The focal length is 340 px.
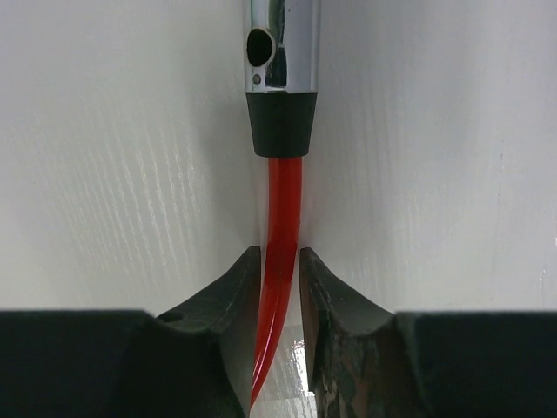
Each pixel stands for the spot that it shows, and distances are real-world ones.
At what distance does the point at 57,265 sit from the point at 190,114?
0.315 ft

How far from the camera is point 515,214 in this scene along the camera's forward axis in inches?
5.76

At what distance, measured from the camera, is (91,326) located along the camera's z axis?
34mm

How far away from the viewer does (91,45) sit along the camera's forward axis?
0.123 m

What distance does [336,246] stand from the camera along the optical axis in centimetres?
15.2

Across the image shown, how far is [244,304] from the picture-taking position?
85 millimetres

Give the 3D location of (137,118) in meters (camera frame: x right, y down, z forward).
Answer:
(-0.056, -0.037, 0.132)

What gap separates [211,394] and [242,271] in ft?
0.181

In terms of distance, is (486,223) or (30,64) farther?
(486,223)

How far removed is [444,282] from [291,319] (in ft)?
0.242

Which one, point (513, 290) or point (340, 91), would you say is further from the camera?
point (513, 290)

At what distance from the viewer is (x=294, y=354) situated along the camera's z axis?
17.4 cm

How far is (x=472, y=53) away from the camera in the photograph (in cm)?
12.3

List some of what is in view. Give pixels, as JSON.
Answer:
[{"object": "red cable", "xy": [284, 196]}]

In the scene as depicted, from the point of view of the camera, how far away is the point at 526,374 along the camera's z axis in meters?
0.031

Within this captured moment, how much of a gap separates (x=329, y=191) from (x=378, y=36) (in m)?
0.060

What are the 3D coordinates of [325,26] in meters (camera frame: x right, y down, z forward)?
(0.015, -0.066, 0.120)

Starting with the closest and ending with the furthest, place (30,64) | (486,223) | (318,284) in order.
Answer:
(318,284), (30,64), (486,223)
